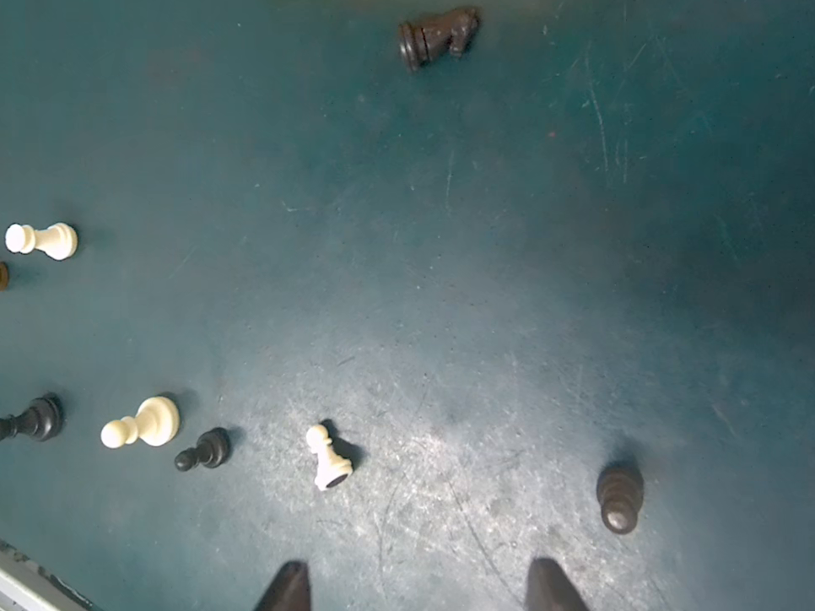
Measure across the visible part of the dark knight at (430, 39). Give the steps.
Real size ≈ 3.3 cm
Edges: (399, 49), (479, 25)
Size in pixels = √((479 - 399)² + (49 - 25)²) = 84 px
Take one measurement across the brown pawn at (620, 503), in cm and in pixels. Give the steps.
Real size ≈ 2.6 cm
Edges: (620, 462), (620, 534)
Size in pixels = 534 - 462 = 72 px
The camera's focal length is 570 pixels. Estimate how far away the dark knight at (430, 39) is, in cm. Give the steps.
Depth = focal length · real size / size in pixels = 570 · 3.3 / 84 = 22.4 cm
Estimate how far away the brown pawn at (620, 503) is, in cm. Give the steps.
Depth = focal length · real size / size in pixels = 570 · 2.6 / 72 = 20.6 cm
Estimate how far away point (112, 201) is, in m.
0.297
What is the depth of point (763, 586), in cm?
19.5
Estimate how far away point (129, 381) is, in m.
0.291
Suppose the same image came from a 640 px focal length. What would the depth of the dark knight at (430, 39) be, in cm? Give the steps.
Depth = focal length · real size / size in pixels = 640 · 3.3 / 84 = 25.1 cm
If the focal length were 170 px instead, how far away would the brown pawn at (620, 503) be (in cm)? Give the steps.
Depth = focal length · real size / size in pixels = 170 · 2.6 / 72 = 6.1 cm
